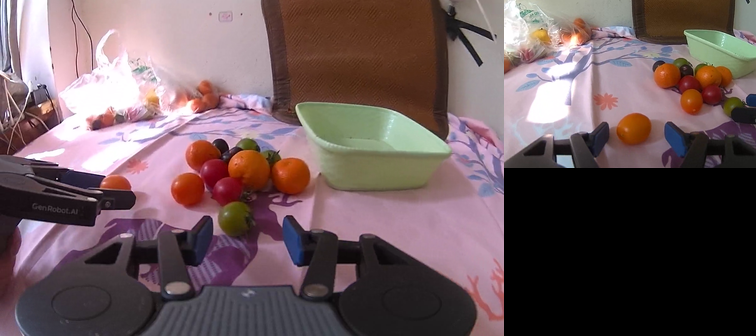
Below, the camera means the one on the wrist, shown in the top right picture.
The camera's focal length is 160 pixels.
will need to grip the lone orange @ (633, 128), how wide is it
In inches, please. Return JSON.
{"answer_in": 1.2}
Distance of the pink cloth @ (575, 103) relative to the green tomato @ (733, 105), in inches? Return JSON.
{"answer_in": 7.8}
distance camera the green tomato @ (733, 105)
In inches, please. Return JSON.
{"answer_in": 6.9}
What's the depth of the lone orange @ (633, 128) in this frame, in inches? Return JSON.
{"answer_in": 5.5}
